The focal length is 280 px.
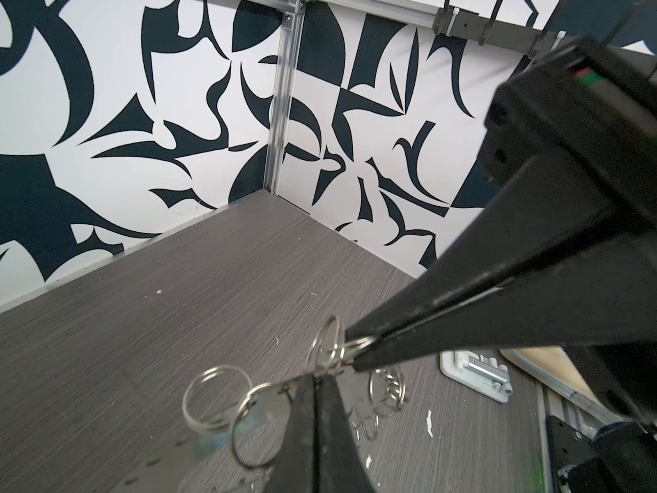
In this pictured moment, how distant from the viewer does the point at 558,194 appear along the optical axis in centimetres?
6.9

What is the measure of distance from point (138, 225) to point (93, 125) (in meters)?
0.186

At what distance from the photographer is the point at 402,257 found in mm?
728

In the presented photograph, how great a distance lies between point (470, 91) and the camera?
517mm

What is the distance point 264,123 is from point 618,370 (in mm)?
749

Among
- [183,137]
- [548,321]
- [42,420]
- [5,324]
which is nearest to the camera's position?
[548,321]

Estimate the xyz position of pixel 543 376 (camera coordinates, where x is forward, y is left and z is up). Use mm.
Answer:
(502, -369, -208)

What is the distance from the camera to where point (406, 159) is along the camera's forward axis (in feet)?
2.043

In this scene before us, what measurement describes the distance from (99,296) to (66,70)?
0.980 feet

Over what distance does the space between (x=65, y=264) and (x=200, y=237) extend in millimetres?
218

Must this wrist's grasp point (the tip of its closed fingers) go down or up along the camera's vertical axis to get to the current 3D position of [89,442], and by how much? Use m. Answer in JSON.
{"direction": "down", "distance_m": 0.150}

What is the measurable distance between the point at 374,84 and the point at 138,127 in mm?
467

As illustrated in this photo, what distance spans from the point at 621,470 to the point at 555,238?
1.375 ft

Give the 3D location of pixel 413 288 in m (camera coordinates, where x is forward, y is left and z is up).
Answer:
(0.083, -0.025, -0.011)

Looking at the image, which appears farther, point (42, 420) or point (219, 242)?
point (219, 242)

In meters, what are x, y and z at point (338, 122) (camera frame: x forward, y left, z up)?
(0.663, -0.023, 0.284)

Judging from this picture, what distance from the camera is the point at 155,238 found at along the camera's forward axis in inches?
22.10

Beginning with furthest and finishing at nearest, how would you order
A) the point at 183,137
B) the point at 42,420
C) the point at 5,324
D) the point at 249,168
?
the point at 249,168 → the point at 183,137 → the point at 5,324 → the point at 42,420

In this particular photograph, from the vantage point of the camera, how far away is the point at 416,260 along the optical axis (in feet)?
2.335

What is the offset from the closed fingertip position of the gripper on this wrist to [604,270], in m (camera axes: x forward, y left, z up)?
(-0.033, -0.065, 0.042)

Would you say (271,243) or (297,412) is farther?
(271,243)

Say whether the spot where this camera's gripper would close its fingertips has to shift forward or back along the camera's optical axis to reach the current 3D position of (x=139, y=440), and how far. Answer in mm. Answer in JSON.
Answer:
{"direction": "forward", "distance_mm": 210}

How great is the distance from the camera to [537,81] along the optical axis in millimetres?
80

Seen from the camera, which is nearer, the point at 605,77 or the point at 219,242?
the point at 605,77

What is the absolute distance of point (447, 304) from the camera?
0.257 ft

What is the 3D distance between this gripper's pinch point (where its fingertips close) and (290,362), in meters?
0.349

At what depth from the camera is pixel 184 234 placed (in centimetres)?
56.5
